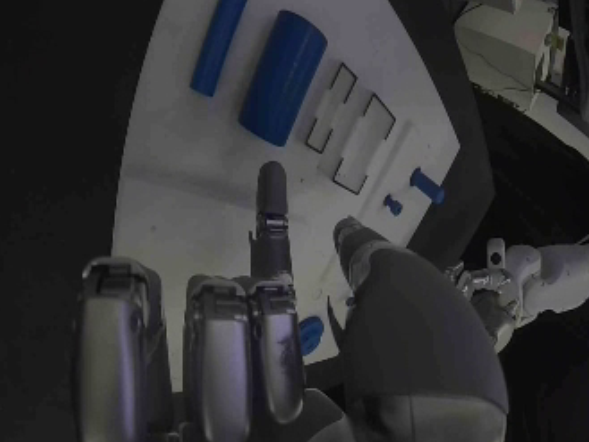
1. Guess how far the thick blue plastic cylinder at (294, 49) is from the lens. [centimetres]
11.2
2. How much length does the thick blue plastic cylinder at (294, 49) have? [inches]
2.4
